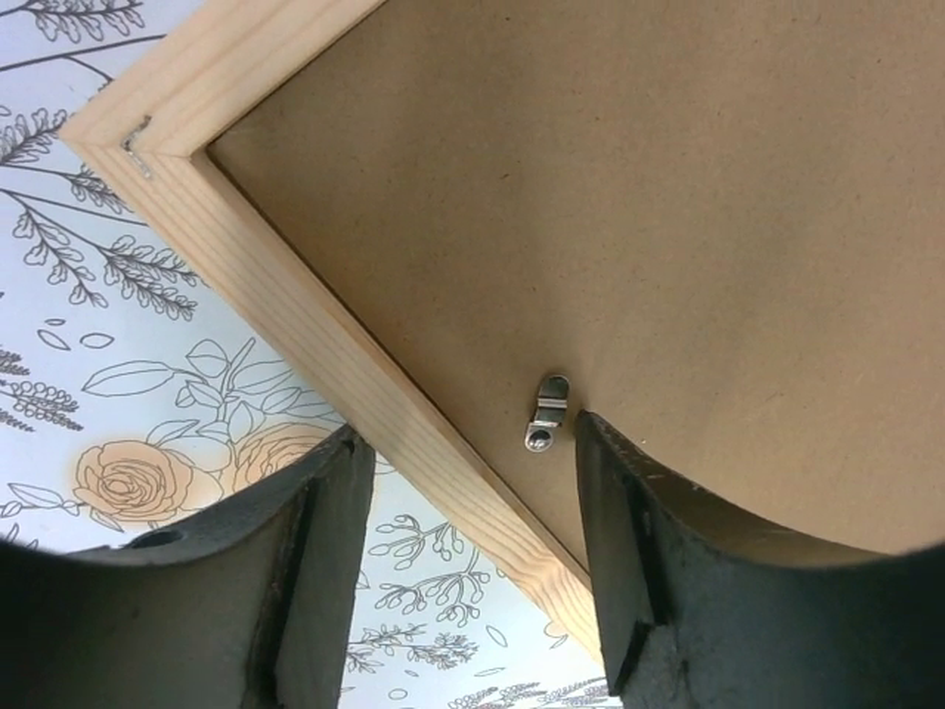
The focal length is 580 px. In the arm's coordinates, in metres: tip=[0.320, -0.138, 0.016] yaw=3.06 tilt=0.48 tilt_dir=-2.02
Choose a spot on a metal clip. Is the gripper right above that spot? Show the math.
Metal clip: at (552, 392)
Spot straight below the gripper: (473, 432)
Offset right in the picture ≈ 0.020 m
Offset up in the picture ≈ 0.011 m
Picture right, in the arm's axes = (cos(yaw), sin(yaw)) = (cos(3.06), sin(3.06)) = (-0.997, 0.082)
Picture up, in the arm's axes = (-sin(yaw), cos(yaw)) = (-0.082, -0.997)
Move = offset right × picture right + offset up × picture up = 0.020 × (-0.997, 0.082) + 0.011 × (-0.082, -0.997) = (-0.021, -0.009) m
Goal = tip + move = (0.320, -0.138) + (-0.021, -0.009) = (0.299, -0.147) m
Distance to move = √((-0.021)² + (-0.009)²) = 0.023 m
Lined up (within 0.02 m)? 0.023 ≥ 0.02, so no
